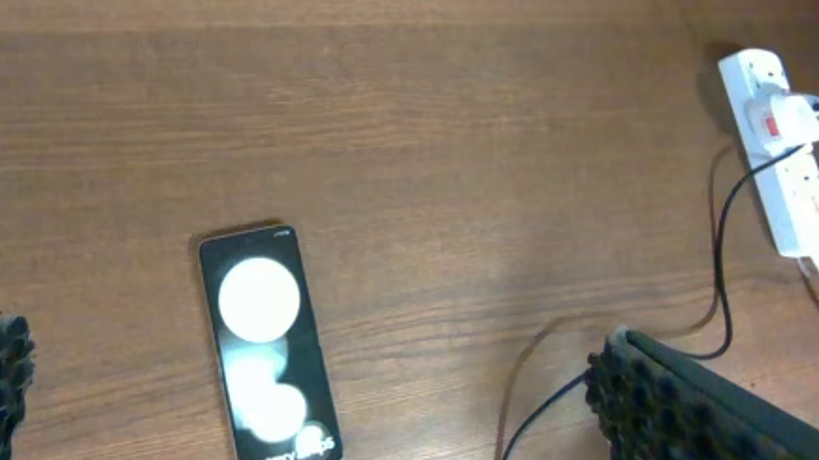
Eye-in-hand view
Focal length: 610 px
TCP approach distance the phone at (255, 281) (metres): 0.270
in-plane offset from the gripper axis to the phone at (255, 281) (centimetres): left: 4.9, down: 20.3
